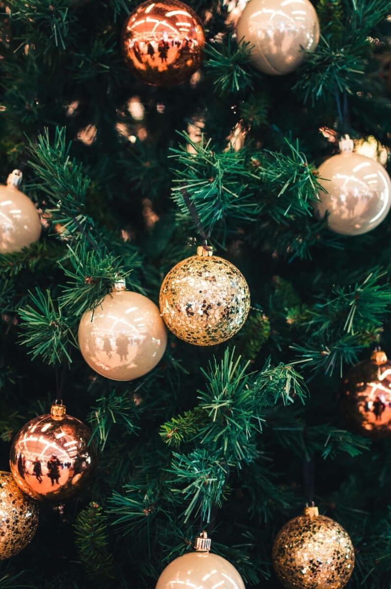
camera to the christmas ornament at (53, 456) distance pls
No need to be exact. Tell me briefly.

Around 28 in.

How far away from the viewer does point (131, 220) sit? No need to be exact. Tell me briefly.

Roughly 35 in.

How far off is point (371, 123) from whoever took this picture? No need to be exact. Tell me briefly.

It's about 34 in away.

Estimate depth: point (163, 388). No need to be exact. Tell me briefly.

I'd estimate 32 in.

